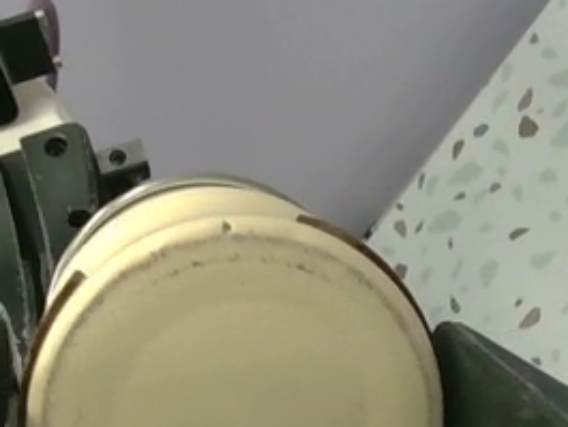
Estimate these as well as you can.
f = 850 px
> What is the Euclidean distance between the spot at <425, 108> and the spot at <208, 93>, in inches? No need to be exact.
Around 8 inches, point to point.
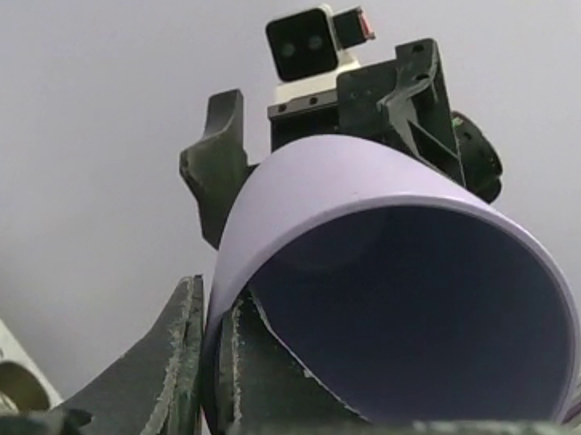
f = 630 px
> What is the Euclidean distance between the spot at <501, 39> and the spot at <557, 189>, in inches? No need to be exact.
Around 8 inches, point to point.
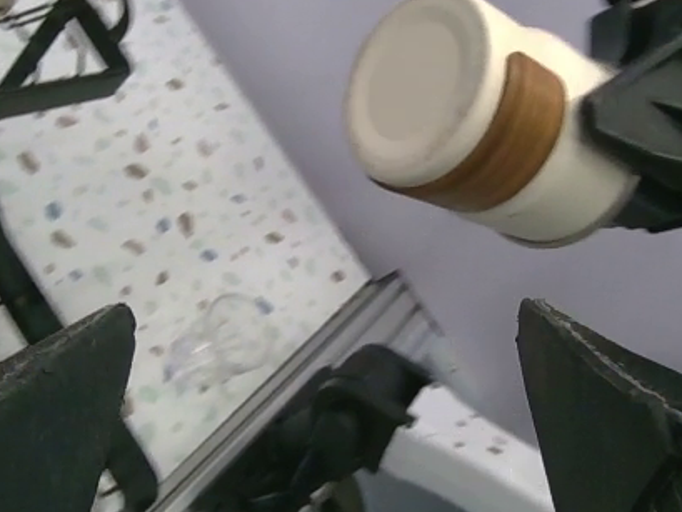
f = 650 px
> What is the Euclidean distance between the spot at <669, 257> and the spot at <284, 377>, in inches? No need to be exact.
Around 16 inches, point to point.
